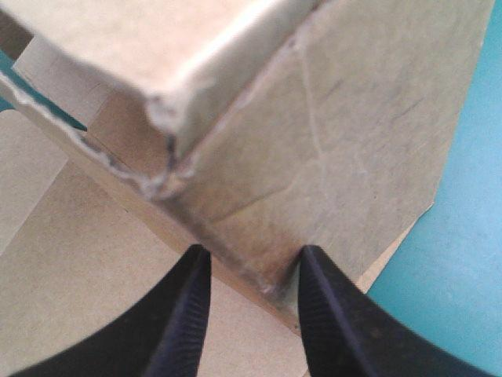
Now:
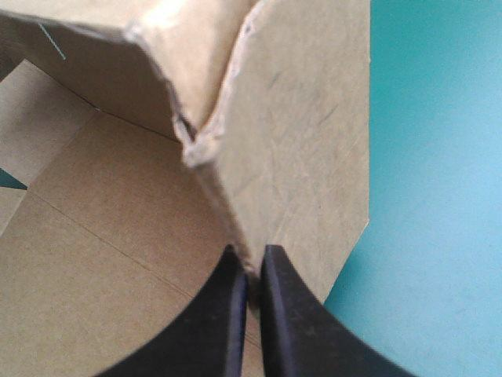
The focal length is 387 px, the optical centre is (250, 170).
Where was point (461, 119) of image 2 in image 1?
out of view
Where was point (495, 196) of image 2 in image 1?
out of view
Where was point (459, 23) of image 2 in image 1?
out of view
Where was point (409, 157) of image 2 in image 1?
out of view
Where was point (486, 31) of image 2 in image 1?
out of view
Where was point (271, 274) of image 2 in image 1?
on the gripper
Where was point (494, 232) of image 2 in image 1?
out of view
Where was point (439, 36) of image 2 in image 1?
out of view
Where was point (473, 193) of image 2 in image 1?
out of view
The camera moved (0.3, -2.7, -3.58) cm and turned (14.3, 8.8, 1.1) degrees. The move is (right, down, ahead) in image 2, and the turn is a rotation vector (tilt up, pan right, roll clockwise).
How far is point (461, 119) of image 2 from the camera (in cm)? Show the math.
In image 1: out of view, so can't triangulate
Depth ≈ 31.4 cm
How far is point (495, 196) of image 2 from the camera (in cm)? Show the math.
In image 1: out of view, so can't triangulate
Depth ≈ 27.8 cm
